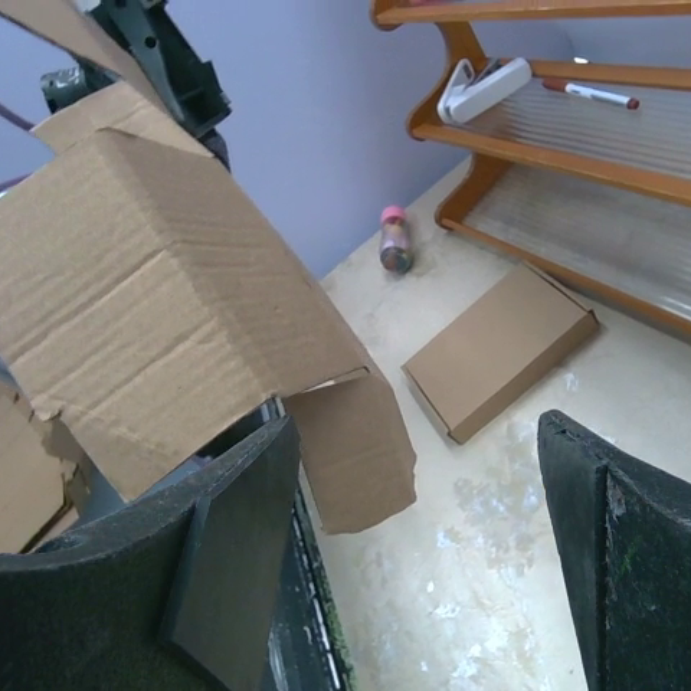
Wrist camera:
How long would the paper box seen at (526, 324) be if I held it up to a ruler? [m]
0.203
